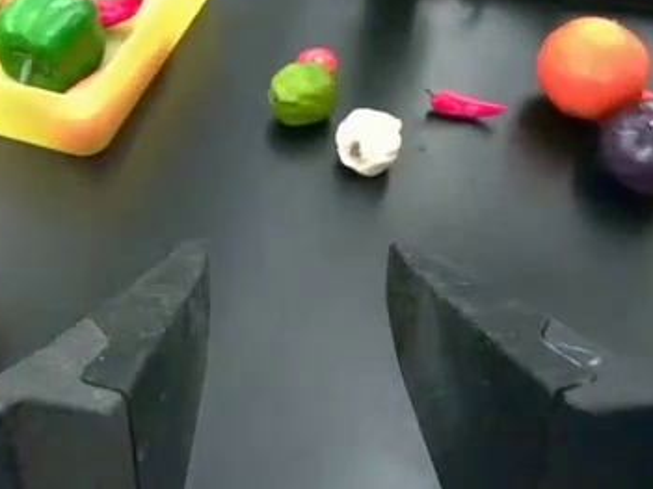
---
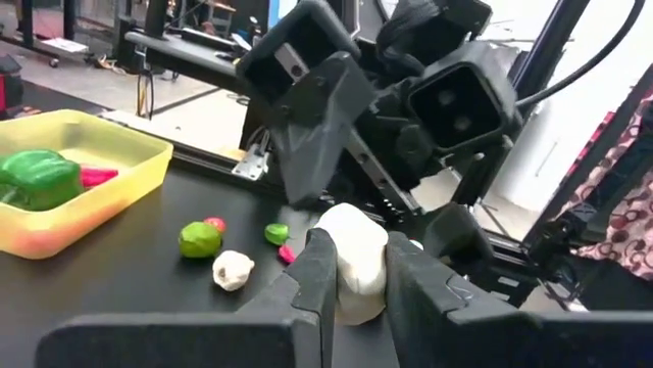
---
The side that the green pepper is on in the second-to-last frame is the left.
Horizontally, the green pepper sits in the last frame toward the left.
